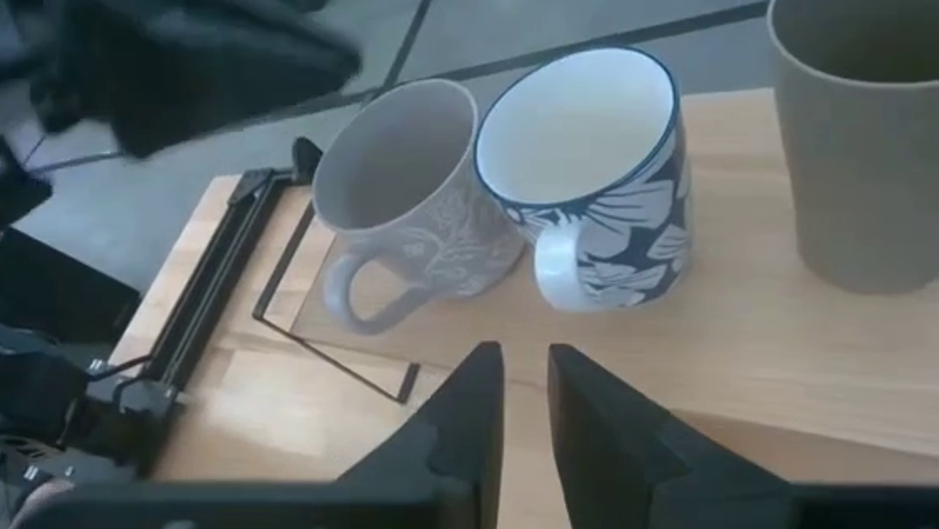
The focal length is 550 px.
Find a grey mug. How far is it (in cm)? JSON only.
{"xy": [419, 169], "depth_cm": 34.2}
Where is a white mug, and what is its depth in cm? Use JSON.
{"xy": [581, 154], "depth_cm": 22.5}
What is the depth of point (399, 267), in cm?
29.0
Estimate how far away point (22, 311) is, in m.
2.069
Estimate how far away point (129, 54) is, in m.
0.175
